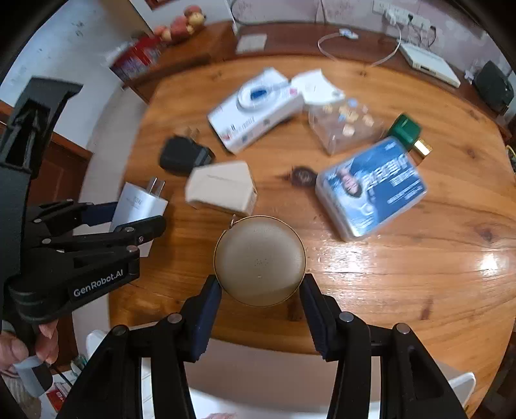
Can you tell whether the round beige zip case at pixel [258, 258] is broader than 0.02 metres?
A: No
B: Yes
B: Yes

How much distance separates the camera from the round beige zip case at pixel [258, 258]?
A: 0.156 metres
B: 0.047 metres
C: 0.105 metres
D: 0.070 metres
C: 0.105 metres

